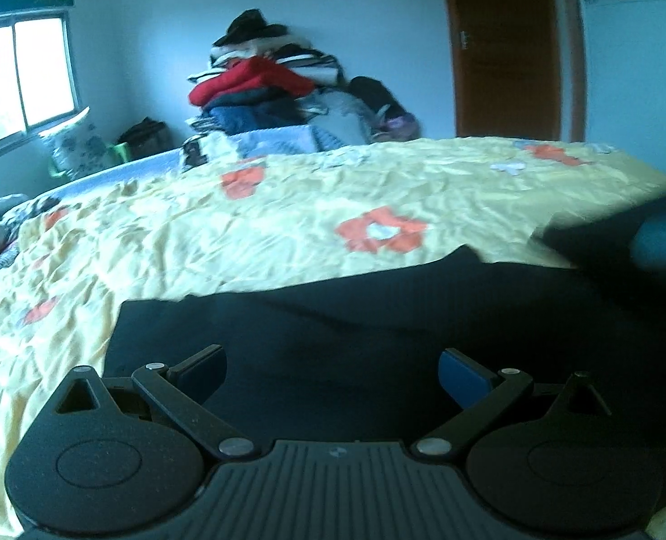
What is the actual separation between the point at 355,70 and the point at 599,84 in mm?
1575

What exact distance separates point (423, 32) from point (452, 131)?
0.749m

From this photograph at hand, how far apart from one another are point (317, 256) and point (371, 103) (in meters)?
1.953

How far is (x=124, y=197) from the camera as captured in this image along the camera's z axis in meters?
0.581

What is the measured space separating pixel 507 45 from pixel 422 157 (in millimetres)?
2083

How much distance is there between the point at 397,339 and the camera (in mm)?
188

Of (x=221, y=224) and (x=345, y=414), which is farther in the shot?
(x=221, y=224)

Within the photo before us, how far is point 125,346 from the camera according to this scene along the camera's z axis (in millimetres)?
223

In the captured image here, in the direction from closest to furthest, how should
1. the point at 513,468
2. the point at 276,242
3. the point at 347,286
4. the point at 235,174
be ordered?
1. the point at 513,468
2. the point at 347,286
3. the point at 276,242
4. the point at 235,174

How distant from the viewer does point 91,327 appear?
0.260 meters

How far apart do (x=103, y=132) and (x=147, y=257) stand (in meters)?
2.459

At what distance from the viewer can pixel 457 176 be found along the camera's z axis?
0.442 metres

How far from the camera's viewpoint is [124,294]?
11.67 inches

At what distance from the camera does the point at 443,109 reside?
207.8 centimetres

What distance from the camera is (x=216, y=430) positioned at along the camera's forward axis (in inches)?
2.57

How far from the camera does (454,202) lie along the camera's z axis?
370 millimetres

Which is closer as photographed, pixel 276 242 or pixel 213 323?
pixel 213 323

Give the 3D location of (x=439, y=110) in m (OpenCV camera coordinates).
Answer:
(0.738, -1.115, 2.085)

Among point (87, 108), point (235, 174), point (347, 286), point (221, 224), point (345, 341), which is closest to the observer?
point (345, 341)

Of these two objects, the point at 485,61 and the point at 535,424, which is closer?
the point at 535,424

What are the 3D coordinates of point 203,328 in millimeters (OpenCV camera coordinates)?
(-95, 43, 234)

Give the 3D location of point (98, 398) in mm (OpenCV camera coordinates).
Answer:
(-60, 33, 66)

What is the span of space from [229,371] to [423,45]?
2.385 metres
